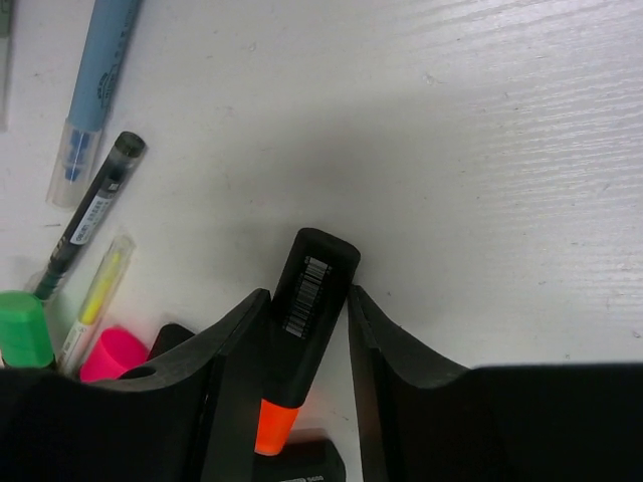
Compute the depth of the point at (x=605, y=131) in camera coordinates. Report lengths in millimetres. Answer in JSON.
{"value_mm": 111}
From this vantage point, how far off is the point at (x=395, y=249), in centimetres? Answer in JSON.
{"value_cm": 14.1}
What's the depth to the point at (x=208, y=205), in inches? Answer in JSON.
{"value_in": 6.1}
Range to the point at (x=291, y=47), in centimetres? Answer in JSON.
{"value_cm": 12.6}
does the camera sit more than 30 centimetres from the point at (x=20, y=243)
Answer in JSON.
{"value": false}
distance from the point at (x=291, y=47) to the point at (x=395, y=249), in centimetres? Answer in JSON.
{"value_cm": 7.5}
